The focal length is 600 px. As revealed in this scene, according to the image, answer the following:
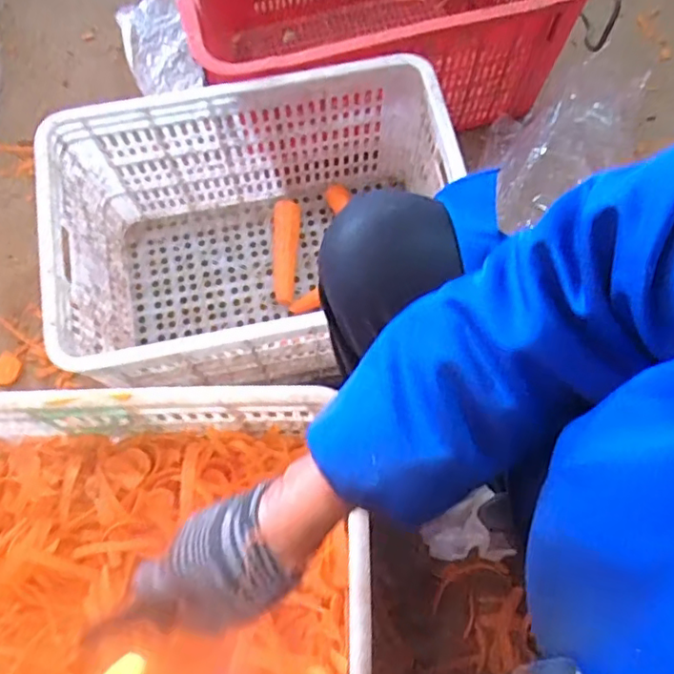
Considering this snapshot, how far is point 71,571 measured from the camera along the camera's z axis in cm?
69.4

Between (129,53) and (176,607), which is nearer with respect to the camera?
(176,607)

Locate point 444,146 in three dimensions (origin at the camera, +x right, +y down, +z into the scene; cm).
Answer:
(14.0, -24.7, 78.0)

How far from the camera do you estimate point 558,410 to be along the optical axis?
36.7cm

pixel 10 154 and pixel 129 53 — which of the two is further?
pixel 129 53

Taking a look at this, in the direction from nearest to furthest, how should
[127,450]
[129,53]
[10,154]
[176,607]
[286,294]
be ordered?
[176,607] → [127,450] → [286,294] → [10,154] → [129,53]

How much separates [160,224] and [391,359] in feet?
2.55

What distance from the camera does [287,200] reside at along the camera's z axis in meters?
1.04

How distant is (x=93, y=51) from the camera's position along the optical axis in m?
1.30

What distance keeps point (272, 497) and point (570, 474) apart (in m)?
0.21

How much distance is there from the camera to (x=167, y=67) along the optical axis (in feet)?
4.13

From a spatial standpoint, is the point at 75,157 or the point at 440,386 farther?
the point at 75,157

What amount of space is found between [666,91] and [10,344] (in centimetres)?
127.7

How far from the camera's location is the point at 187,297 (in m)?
1.02

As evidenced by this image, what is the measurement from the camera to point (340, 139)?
971 millimetres

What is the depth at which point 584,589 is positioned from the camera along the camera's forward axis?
0.949 ft

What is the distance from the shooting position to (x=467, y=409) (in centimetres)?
37.5

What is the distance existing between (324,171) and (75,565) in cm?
70.6

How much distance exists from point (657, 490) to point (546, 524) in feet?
0.31

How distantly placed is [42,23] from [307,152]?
0.72 metres

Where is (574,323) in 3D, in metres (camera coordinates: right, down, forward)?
(0.134, -0.008, 0.341)

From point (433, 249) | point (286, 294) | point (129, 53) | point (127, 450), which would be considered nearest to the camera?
point (433, 249)

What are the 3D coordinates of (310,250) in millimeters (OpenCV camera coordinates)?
(-46, -151, 1047)
